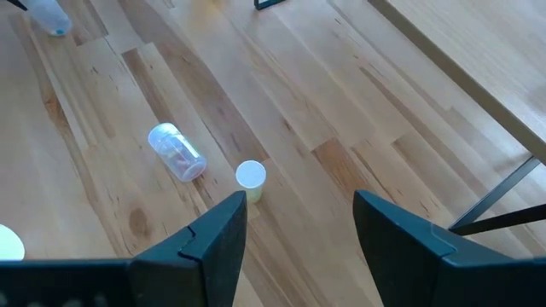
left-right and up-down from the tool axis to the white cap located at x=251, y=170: Left 3 centimetres; down 4 centimetres
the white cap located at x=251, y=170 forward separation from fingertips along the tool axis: 13 centimetres
